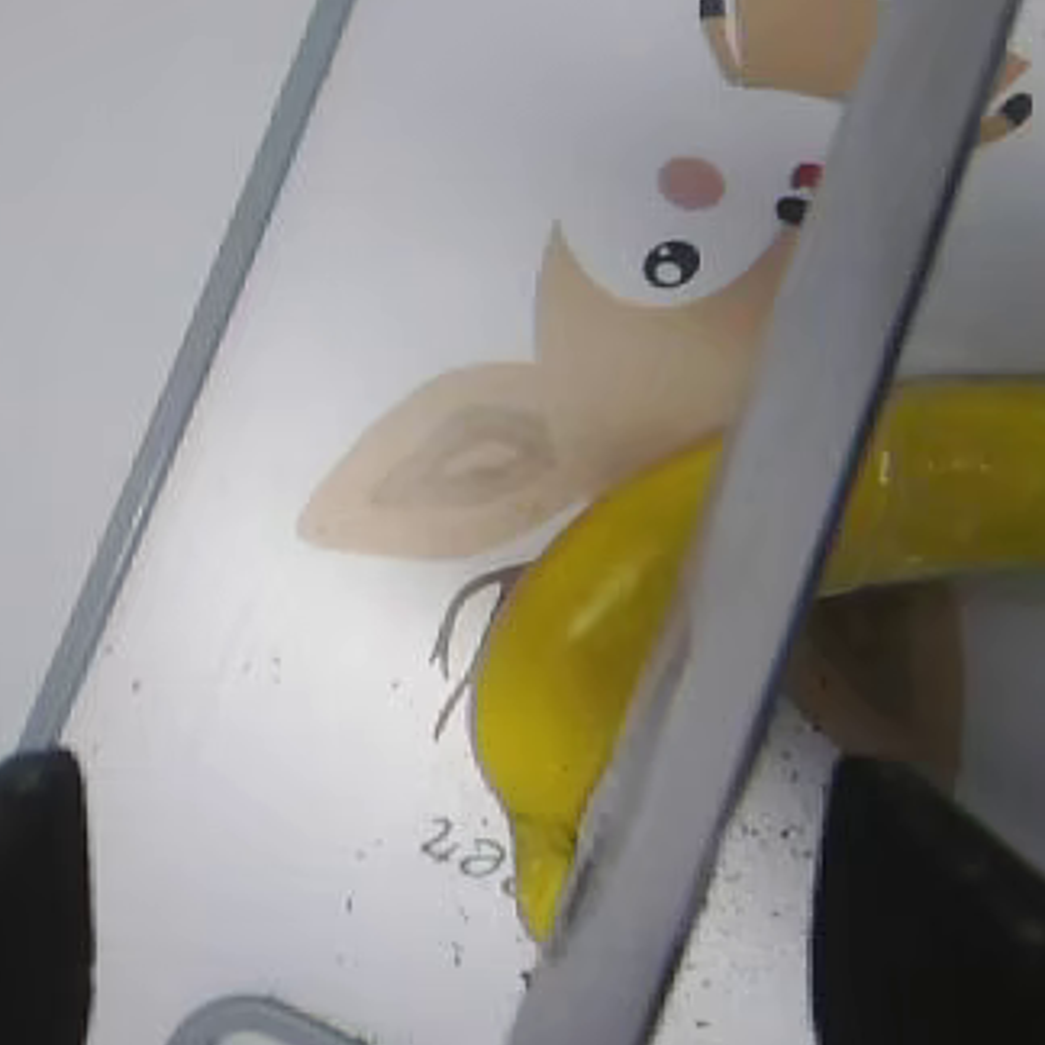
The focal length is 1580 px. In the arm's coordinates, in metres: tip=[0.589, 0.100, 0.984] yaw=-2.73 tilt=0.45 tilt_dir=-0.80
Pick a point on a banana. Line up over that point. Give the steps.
Banana: at (988, 472)
Spot straight below the gripper: (593, 689)
Gap right in the picture ≈ 0.068 m
Gap up in the picture ≈ 0.040 m
Picture right, in the arm's axes = (cos(yaw), sin(yaw)) = (cos(-2.73), sin(-2.73)) = (-0.916, -0.400)
Picture up, in the arm's axes = (-sin(yaw), cos(yaw)) = (0.400, -0.916)
Move = gap right * picture right + gap up * picture up = 0.068 * (-0.916, -0.400) + 0.040 * (0.400, -0.916) = (-0.046, -0.064) m
New position = tip + move = (0.589, 0.100) + (-0.046, -0.064) = (0.543, 0.036) m
Distance to move = sqrt((-0.046)^2 + (-0.064)^2) = 0.079 m
Lined up to begin with (within 0.02 m)? 0.079 >= 0.02, so no
